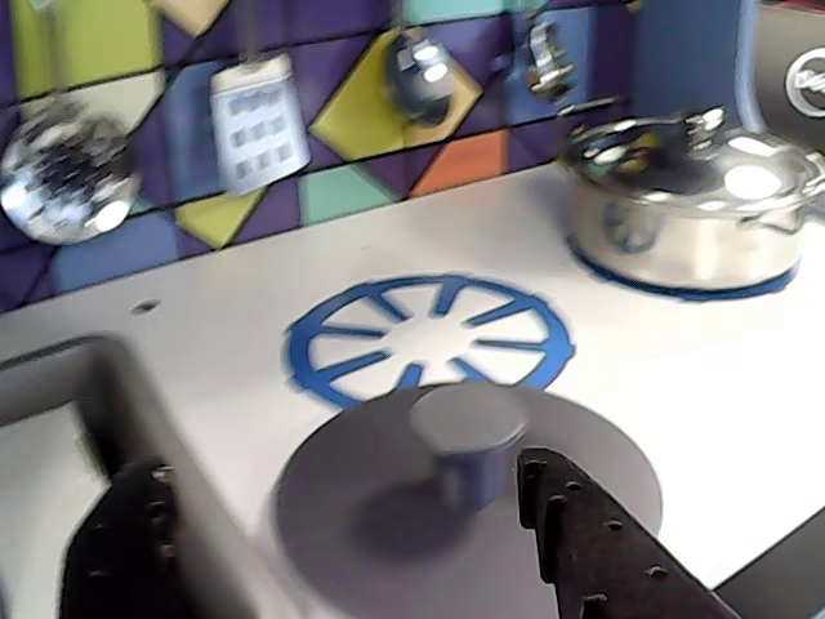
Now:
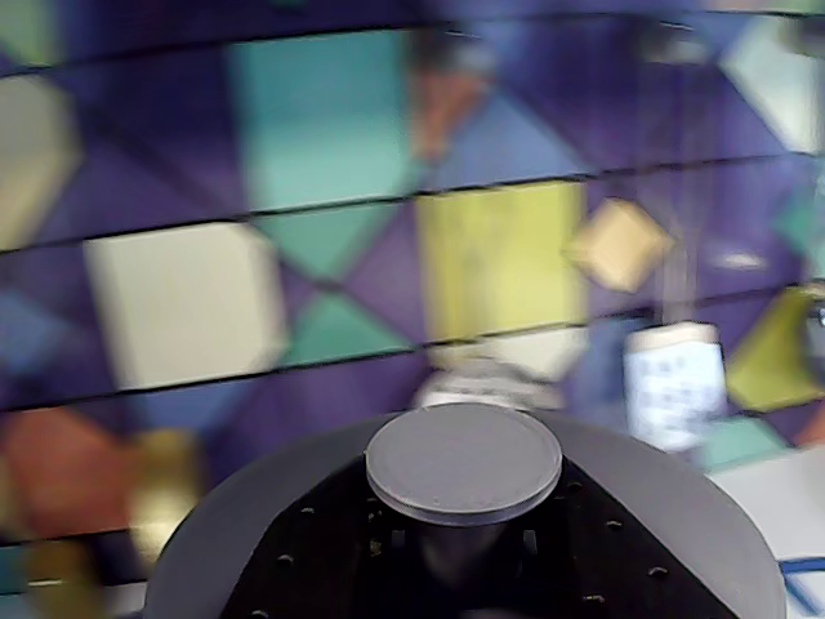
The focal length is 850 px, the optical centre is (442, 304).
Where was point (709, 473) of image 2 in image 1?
[319, 225]
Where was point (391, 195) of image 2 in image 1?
out of view
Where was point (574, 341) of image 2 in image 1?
[153, 82]
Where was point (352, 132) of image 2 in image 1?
out of view
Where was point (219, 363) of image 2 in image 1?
out of view
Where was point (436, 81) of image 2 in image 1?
out of view
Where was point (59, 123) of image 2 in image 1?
out of view
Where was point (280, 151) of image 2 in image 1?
out of view
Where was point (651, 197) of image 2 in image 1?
out of view
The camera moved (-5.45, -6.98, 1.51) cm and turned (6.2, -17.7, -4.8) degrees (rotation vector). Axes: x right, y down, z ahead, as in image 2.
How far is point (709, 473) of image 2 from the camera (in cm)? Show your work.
Match in image 1: (319, 225)
Lens distortion: small
With the camera's turn undone = (319, 225) rotated by (-6.2, 17.7, 4.8) degrees = (587, 319)
Shift in y = 319 - 473 = -154 px
Pixels from centre = 319 - 304 = 15 px
Depth = (focal length * move down - pixels from centre * move ahead) / shift = (850 * (-6.98) - 15 * 1.51) / (-154) = (-5933 - 22.65) / (-154) = -5955.65 / (-154) = 38.7 cm
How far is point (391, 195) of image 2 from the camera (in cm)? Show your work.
Match in image 1: out of view, so can't triangulate
Depth ≈ 29.5 cm
